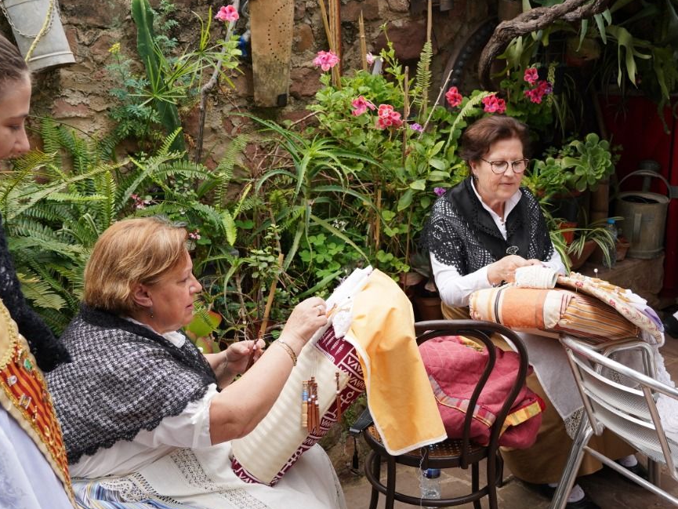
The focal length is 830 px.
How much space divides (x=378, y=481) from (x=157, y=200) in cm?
161

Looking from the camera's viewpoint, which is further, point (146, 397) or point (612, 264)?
point (612, 264)

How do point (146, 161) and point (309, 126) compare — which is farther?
point (309, 126)

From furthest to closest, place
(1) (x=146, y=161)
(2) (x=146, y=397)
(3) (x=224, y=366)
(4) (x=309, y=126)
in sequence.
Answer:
1. (4) (x=309, y=126)
2. (1) (x=146, y=161)
3. (3) (x=224, y=366)
4. (2) (x=146, y=397)

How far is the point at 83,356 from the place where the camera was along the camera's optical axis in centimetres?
195

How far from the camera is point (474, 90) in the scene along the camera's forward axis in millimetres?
4357

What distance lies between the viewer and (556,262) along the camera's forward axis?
11.0ft

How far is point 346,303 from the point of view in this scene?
2.15 m

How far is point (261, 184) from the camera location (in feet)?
12.3

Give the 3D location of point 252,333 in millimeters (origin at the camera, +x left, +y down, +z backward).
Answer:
(350, 327, -3457)

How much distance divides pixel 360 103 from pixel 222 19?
72cm

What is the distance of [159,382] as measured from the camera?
1904 millimetres

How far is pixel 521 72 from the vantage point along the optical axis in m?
4.37

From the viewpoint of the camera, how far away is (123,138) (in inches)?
147

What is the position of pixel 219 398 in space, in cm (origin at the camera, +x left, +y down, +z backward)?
(27, 33, -189)

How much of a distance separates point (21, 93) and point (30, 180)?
198cm

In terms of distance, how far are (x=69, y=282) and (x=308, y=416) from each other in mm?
1391

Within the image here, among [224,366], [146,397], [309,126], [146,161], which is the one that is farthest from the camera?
[309,126]

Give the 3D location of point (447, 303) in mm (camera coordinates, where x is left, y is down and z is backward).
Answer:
(-423, 190, -3221)

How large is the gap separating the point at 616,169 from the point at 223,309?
275 cm

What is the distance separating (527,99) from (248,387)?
294cm

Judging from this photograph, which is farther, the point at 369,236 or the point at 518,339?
the point at 369,236

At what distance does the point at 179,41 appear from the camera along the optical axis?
3929 millimetres
